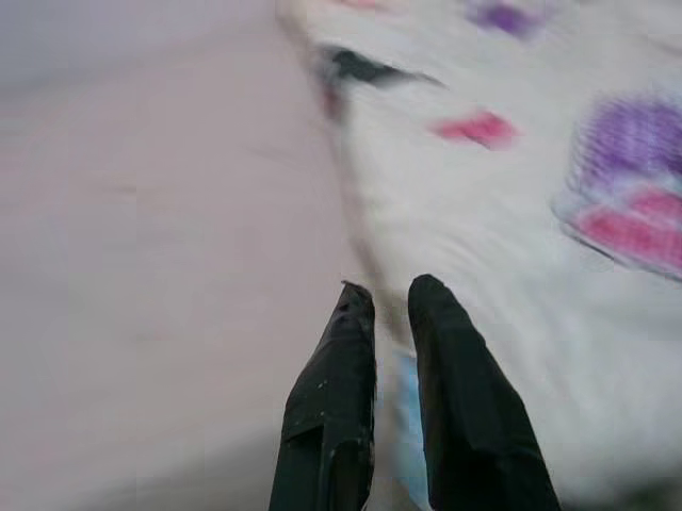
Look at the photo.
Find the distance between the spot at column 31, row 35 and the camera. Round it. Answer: about 0.80 m
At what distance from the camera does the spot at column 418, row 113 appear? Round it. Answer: about 0.43 m
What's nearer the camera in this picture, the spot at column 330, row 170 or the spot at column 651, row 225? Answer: the spot at column 651, row 225
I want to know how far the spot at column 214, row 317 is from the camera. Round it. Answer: about 0.35 m
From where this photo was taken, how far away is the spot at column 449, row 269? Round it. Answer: about 0.28 m
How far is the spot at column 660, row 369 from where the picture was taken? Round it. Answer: about 0.25 m
